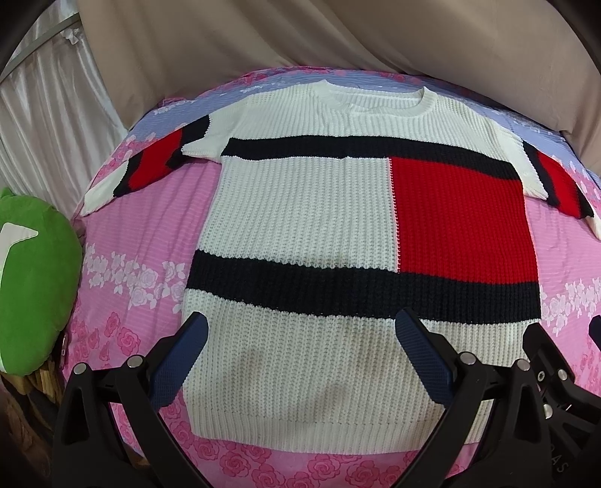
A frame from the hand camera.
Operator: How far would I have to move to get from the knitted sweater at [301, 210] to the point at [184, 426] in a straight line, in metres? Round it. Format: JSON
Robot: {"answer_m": 0.28}
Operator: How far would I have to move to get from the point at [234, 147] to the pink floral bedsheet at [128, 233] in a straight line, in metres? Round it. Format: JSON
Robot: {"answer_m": 0.22}
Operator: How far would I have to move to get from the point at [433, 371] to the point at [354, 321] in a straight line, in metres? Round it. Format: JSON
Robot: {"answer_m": 0.13}
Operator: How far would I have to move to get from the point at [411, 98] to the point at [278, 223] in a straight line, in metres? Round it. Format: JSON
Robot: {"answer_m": 0.37}
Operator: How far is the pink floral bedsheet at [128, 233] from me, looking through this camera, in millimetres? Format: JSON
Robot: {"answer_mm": 300}
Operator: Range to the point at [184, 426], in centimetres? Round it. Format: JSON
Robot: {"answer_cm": 16}
